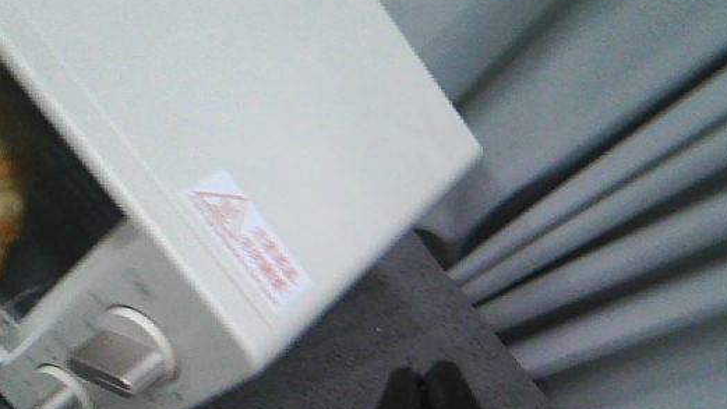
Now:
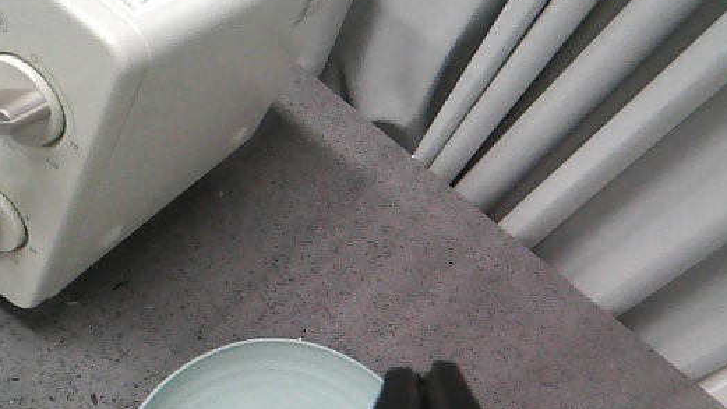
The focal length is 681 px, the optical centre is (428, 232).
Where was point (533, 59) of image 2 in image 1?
[590, 229]
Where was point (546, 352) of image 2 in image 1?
out of view
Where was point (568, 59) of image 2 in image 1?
[622, 233]
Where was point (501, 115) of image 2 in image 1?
[544, 264]
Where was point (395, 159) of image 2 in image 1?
[432, 281]
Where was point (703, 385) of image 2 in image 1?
out of view
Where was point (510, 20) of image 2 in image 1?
[576, 189]
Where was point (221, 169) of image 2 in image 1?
hidden
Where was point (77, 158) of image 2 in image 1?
[178, 404]
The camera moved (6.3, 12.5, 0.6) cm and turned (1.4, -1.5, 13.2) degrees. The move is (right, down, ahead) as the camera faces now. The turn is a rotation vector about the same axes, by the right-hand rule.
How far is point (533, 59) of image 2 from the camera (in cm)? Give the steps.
In image 1: (590, 229)
Lens distortion: small
Corrected for the turn = (590, 229) rotated by (-1.4, 1.5, -13.2) degrees = (606, 206)
Parallax in y = 206 - 59 = 147 px
Pixels from centre = 206 - 232 = -26 px
Depth = (focal length * move down - pixels from centre * move ahead) / parallax = (681 * 12.5 - (-26) * 0.6) / 147 = (8512.5 - (-15.6)) / 147 = 8528.1 / 147 = 58.0 cm
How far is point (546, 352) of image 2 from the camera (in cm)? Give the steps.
In image 1: out of view, so can't triangulate
Depth ~ 59.9 cm
